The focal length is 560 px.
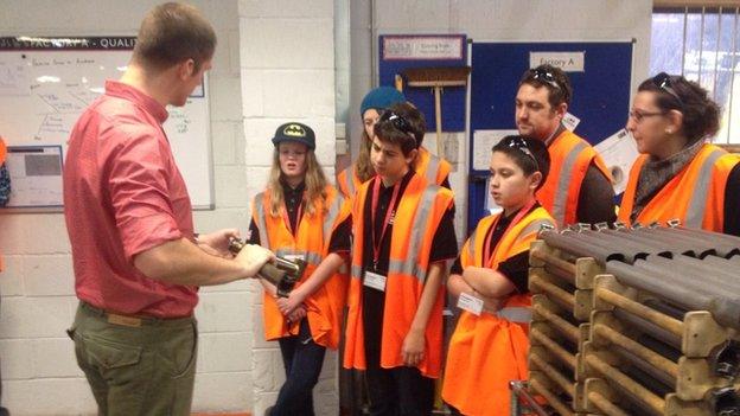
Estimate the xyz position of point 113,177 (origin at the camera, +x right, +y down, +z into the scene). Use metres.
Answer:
(-0.58, -0.07, 1.27)

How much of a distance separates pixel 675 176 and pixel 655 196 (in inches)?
3.3

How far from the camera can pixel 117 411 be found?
1438 millimetres

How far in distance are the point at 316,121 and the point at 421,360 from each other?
1.13 metres

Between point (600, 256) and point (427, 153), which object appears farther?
point (427, 153)

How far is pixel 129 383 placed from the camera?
142cm

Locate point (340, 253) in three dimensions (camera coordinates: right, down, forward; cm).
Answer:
(-12, 19, 236)

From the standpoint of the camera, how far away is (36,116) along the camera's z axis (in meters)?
2.72

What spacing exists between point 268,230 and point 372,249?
1.59 ft

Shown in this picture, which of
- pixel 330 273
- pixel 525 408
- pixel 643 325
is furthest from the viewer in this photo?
pixel 330 273

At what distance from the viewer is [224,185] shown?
113 inches

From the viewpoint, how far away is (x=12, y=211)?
2785mm

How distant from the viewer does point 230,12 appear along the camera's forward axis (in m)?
2.76

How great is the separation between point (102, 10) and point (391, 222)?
180 cm

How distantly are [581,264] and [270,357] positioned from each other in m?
1.83

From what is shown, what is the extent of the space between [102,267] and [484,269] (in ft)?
3.55

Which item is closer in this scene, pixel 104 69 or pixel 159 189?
pixel 159 189

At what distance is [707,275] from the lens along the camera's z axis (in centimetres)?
95

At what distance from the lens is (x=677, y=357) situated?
0.96 metres

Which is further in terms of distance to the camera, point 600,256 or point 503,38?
point 503,38

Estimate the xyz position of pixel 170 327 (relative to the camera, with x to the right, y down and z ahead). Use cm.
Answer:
(-53, 32, 147)

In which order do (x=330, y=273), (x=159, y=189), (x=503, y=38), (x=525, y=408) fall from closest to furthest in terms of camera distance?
(x=159, y=189)
(x=525, y=408)
(x=330, y=273)
(x=503, y=38)

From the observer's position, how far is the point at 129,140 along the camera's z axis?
4.18 ft
